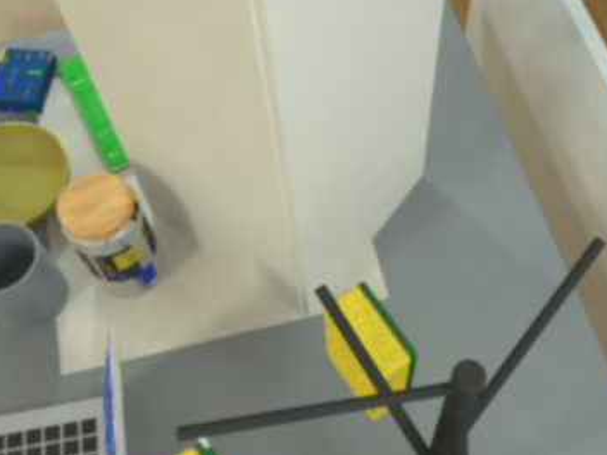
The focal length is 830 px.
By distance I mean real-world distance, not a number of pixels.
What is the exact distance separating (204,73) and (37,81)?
21.31 inches

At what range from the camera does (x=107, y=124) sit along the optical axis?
41.49 inches

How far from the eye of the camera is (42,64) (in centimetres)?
109.1

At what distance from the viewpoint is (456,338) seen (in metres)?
0.907

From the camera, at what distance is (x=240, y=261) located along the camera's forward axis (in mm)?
920

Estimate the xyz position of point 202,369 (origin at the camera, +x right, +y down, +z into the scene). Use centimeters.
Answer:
(-10.9, 15.5, 90.9)

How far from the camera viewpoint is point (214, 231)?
0.898 metres

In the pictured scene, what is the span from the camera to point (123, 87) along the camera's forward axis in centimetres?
74.1

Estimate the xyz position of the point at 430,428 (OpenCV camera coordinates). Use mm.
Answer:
(132, 209, 863)

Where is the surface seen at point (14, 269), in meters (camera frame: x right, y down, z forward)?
(-0.333, 0.049, 0.976)

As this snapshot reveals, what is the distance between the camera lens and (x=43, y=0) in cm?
142.9

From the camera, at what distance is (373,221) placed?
93.6 cm

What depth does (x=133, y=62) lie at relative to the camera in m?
0.684
